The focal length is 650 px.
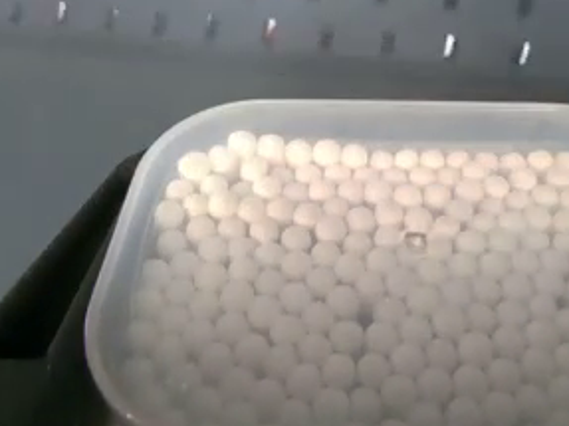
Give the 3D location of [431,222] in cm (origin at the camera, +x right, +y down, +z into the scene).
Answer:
(2.1, 0.1, 9.3)

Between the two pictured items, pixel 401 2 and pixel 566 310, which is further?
pixel 401 2

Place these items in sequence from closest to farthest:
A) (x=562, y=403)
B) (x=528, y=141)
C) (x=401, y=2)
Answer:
1. (x=562, y=403)
2. (x=528, y=141)
3. (x=401, y=2)

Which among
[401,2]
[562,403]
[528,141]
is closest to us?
[562,403]

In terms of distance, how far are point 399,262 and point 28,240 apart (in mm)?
207

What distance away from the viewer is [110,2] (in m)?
0.29

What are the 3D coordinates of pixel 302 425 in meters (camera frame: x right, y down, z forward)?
(0.002, 0.025, 0.078)

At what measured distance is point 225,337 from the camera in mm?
85

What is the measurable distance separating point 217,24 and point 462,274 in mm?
219

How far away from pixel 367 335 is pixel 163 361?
2.5cm

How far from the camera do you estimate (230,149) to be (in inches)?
4.03

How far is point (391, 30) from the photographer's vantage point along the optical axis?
253mm

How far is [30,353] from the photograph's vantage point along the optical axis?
8.9 cm

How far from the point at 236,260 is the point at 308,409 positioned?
0.02 m

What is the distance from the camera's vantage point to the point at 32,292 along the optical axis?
0.305ft

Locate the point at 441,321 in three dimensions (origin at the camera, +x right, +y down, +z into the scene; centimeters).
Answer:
(2.0, 1.4, 8.4)

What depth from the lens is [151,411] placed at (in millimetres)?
80

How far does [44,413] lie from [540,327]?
2.36 inches

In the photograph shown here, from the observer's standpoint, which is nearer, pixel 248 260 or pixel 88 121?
pixel 248 260

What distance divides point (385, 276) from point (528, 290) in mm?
19

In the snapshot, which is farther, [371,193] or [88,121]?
[88,121]

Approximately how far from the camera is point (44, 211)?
0.27 metres

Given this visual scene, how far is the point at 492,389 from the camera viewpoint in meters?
0.08
